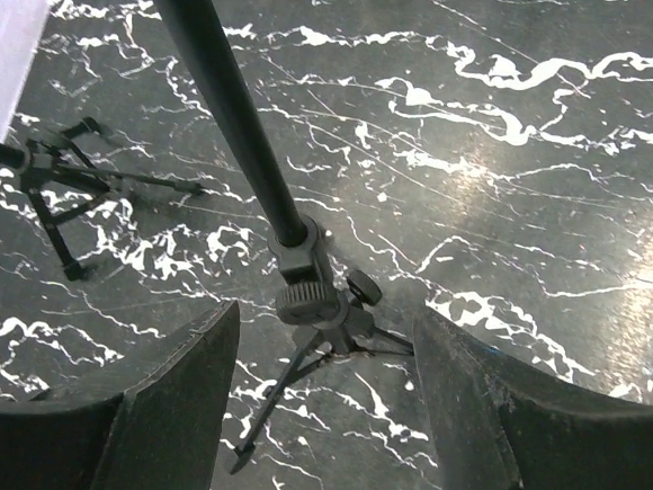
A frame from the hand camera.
[request] Which is it in the photo: is the stand at x=39, y=163 to the left or to the right of the black pole at x=187, y=11?
[reply] Left.
[request] The stand at x=39, y=163 stays put; to reach it, must the black pole at x=187, y=11 move farther from the camera or closer to it?
[reply] Farther.
